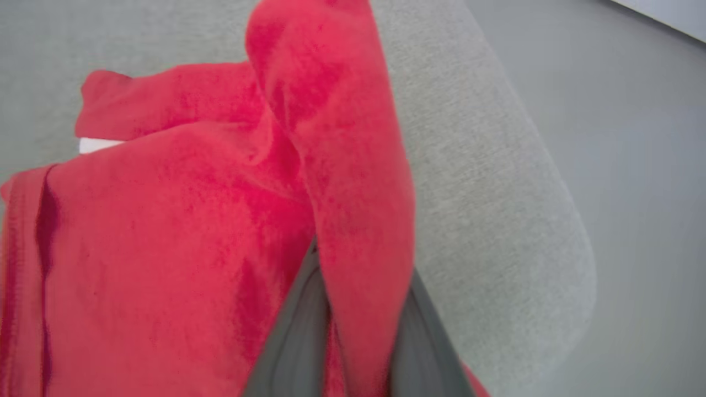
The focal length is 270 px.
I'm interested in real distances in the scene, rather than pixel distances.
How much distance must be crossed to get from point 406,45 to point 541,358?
204 mm

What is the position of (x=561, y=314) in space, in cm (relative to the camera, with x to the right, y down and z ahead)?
(12.0, 6.9, 14.9)

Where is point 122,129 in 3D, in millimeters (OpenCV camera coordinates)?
(-116, -33, 132)

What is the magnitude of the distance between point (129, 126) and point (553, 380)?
268 millimetres

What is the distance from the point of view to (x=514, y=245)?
15.3 centimetres

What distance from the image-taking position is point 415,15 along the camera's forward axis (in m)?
0.179

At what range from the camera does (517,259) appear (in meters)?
0.152

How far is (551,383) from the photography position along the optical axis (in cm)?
14.6

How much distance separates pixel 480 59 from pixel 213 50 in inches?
6.67

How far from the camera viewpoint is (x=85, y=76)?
6.08 inches

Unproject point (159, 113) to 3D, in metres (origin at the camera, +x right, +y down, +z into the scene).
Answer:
(-0.094, -0.040, 0.130)

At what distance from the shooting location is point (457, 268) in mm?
151

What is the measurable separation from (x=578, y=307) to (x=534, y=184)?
2.98 inches

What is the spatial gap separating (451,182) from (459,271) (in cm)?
5.1

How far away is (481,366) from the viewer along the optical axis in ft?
0.470

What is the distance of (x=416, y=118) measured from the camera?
0.163m

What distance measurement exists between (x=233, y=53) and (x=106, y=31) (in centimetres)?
8.6

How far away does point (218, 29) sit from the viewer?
0.542 ft
